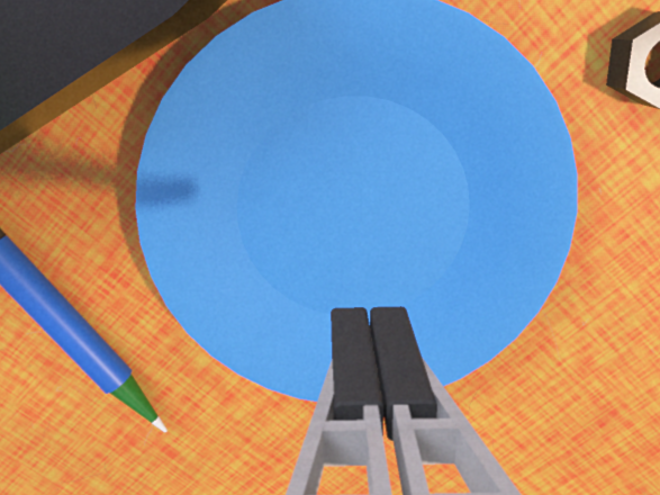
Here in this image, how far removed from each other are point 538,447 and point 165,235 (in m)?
0.237

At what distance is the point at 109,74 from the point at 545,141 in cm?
17.9

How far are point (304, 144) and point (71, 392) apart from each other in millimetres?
193

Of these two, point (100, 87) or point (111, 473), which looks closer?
point (100, 87)

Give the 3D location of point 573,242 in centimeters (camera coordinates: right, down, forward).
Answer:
(11.7, -0.3, 25.6)

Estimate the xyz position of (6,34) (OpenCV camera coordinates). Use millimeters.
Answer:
(-136, -90, 218)

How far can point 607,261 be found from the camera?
260 mm

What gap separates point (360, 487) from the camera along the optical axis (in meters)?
0.319

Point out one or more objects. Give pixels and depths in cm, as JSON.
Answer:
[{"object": "plate", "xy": [355, 185], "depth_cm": 24.1}, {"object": "marker", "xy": [53, 313], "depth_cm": 25.5}, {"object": "nut", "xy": [633, 57], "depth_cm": 20.8}]

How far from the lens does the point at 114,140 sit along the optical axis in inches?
9.36

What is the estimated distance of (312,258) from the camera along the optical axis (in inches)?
10.07

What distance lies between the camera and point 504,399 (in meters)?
0.293

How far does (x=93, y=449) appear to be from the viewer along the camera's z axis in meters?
0.309

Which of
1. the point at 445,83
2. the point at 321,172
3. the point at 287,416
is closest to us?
the point at 445,83

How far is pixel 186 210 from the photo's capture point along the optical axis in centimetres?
23.7

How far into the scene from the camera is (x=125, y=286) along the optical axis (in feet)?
0.875

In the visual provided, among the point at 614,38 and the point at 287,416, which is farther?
the point at 287,416
